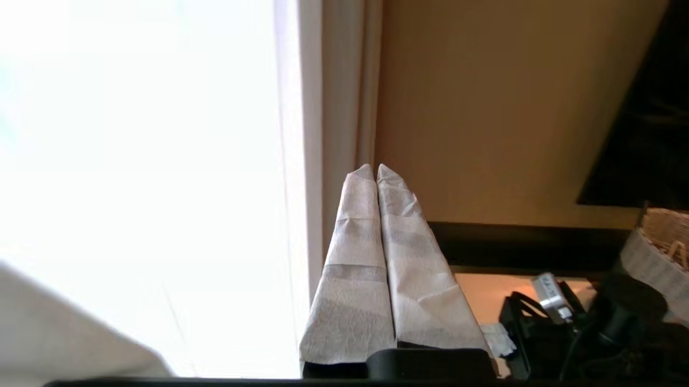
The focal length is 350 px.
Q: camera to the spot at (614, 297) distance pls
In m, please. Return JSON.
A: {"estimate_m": 0.379}
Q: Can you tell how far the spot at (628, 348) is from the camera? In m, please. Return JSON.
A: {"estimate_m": 0.383}
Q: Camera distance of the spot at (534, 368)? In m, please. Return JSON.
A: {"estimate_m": 0.400}
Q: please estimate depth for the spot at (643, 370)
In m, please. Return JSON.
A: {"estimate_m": 0.397}
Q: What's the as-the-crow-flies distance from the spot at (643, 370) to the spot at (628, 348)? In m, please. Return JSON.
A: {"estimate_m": 0.043}
